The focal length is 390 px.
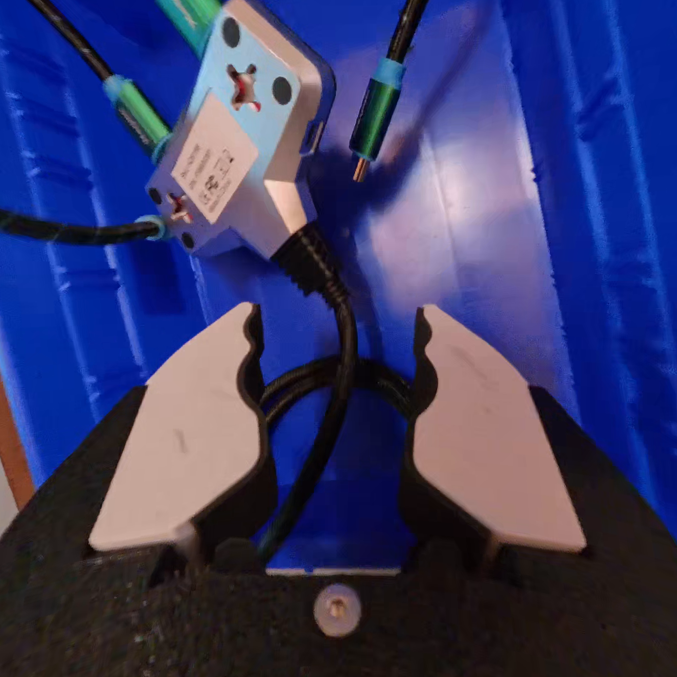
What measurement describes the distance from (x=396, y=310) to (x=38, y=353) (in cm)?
15.2

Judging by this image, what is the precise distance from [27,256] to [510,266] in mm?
201

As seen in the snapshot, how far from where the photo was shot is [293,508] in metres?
0.137

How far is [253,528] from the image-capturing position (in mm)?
74

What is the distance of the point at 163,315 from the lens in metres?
0.202

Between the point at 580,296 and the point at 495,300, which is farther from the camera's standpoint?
the point at 495,300

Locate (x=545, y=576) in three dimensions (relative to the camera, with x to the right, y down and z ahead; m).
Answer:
(0.030, 0.034, 0.056)

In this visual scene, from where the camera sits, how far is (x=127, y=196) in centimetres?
19.5

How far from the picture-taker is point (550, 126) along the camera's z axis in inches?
5.70

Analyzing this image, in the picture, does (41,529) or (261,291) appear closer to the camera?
(41,529)

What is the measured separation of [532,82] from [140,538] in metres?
0.193

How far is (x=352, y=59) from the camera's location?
7.43 inches

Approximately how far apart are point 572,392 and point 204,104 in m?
0.191

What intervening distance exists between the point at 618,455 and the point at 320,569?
13.0cm

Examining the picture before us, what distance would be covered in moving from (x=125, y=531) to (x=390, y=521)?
0.476 ft

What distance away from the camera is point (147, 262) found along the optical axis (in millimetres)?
198

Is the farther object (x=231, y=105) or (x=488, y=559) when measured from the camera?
(x=231, y=105)

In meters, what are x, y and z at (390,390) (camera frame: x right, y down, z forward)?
(0.024, 0.024, 0.182)

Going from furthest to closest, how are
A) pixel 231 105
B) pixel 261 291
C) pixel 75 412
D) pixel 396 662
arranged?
pixel 261 291, pixel 75 412, pixel 231 105, pixel 396 662

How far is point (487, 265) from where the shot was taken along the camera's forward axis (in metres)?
0.182

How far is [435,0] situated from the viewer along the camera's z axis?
17.5 centimetres

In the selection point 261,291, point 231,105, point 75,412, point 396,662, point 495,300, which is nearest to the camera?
point 396,662

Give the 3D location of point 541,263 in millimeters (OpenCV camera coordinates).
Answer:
(91, -33, 175)
